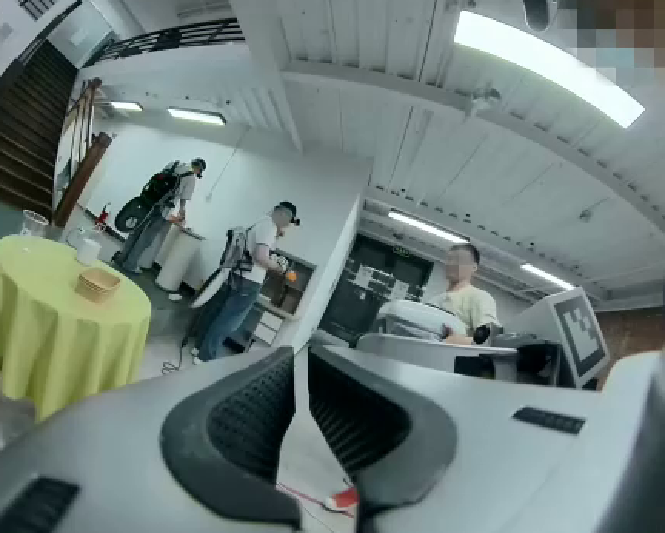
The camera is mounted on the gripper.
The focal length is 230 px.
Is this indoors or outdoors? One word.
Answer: Indoors
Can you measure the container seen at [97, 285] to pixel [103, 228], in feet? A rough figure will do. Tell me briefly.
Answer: Straight line: 12 feet.
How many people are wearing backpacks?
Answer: Two people are wearing backpacks.
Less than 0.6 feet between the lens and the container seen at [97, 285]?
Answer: no
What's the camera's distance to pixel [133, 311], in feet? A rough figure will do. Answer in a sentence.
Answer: The depth is 2 feet.
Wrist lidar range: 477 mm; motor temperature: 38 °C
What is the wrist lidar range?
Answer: 477 mm
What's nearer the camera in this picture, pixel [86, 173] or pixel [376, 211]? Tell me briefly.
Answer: Pixel [86, 173], it seems.
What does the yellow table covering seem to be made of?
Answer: It seems to be made of fabric.
